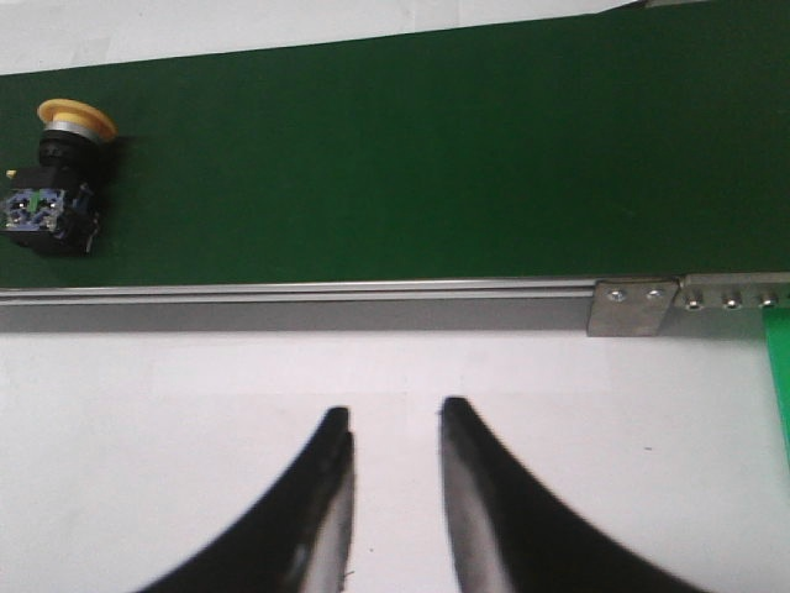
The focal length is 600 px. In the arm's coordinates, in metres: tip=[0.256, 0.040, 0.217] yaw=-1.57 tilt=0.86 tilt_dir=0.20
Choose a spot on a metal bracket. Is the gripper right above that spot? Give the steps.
Metal bracket: at (630, 305)
Where the gripper would land: (419, 462)
Gap right in the image: about 0.074 m
Gap up in the image: about 0.090 m
Image right, in the arm's axes = (cos(yaw), sin(yaw)) = (cos(-1.57), sin(-1.57)) = (0.001, -1.000)
Image up, in the arm's axes = (-sin(yaw), cos(yaw)) = (1.000, 0.001)
Move = gap right * image right + gap up * image up = 0.074 * (0.001, -1.000) + 0.090 * (1.000, 0.001) = (0.090, -0.074) m
Target = tip + move = (0.256, 0.040) + (0.090, -0.074) = (0.346, -0.034) m
Distance to move = sqrt(0.090^2 + (-0.074)^2) = 0.117 m
Lined up (within 0.02 m)? 0.117 >= 0.02, so no
